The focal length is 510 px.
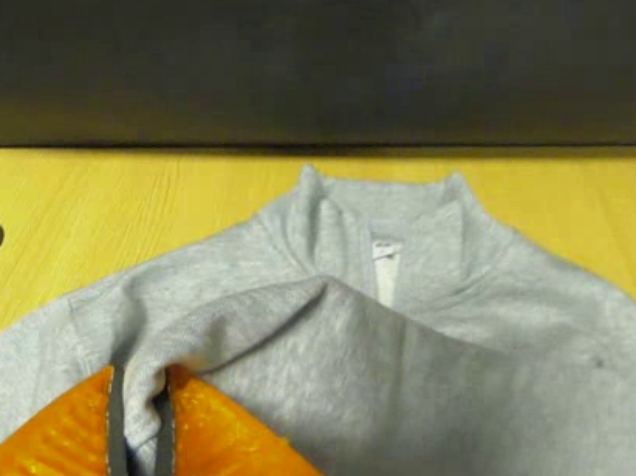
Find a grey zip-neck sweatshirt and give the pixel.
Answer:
(477, 367)

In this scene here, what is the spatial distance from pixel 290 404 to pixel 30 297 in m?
0.268

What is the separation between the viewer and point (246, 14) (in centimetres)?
31.7

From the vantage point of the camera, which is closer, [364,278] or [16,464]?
[16,464]

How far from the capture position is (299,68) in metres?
0.361

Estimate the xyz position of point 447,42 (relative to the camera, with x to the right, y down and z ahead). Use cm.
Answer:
(11.0, -15.8, 34.6)

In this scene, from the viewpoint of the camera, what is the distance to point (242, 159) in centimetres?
44.7

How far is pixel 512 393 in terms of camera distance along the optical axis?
26.1 cm

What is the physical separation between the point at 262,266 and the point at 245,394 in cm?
19.3

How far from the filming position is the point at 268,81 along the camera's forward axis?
0.369m

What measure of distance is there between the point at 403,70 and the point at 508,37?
0.094 metres

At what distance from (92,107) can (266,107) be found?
153mm

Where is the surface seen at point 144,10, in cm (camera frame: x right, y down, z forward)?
(-11.5, -18.5, 30.3)

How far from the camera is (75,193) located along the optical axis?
1.333ft

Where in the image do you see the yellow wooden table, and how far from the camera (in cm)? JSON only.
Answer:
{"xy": [109, 207], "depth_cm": 39.9}

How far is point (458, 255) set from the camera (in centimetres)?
34.3

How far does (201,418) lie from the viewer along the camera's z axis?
11.3 cm

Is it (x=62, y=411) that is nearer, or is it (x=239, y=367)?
(x=62, y=411)

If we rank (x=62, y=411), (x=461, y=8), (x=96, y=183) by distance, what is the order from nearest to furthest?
(x=62, y=411), (x=461, y=8), (x=96, y=183)
